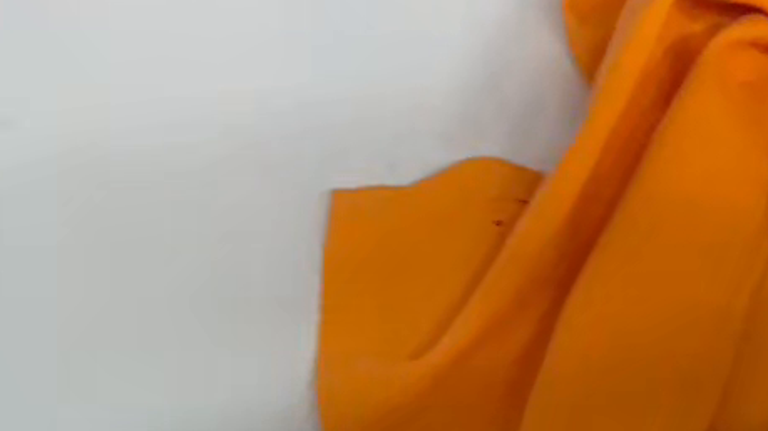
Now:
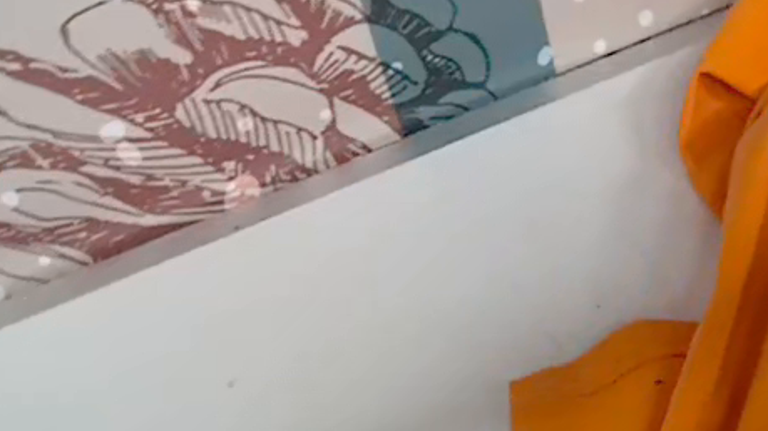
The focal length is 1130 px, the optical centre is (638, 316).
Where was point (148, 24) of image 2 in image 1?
out of view
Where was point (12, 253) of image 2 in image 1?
out of view
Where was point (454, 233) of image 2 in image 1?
[299, 31]
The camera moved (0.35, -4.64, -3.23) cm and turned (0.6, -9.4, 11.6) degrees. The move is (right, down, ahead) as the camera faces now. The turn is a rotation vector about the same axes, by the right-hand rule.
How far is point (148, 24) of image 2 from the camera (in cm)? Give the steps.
Match in image 1: out of view, so can't triangulate
Depth by eye ≈ 49.8 cm
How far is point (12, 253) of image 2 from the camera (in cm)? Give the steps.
Match in image 1: out of view, so can't triangulate
Depth by eye ≈ 52.8 cm
